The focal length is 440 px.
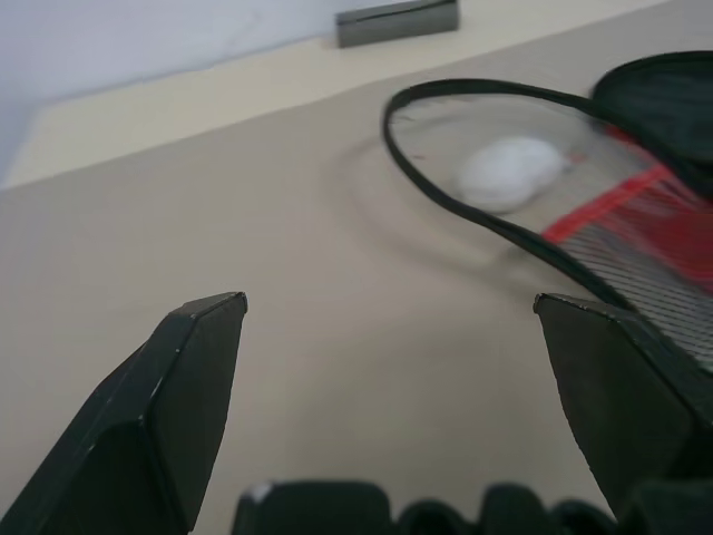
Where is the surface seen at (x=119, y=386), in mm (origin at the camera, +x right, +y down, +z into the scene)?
(-34, 17, 63)

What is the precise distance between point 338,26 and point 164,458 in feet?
1.997

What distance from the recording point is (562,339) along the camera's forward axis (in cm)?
9.3

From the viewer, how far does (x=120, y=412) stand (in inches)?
2.31

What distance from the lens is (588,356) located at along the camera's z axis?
0.082 metres

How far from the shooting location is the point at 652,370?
6.5cm

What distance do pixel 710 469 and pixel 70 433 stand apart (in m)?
0.086

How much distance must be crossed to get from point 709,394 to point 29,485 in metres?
0.090

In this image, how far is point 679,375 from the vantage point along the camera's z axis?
63mm

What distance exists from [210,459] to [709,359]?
0.180 meters

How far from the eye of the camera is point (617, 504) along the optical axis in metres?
0.071

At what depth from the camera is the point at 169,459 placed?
63 mm

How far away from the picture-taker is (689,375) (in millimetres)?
62

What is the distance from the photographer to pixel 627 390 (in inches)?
2.80

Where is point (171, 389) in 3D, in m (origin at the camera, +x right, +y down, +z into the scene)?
(-0.027, 0.018, 0.064)

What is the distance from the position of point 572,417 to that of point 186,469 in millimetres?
73

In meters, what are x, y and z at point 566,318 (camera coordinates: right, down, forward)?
(0.044, 0.010, 0.091)

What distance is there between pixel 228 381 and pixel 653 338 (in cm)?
7.8
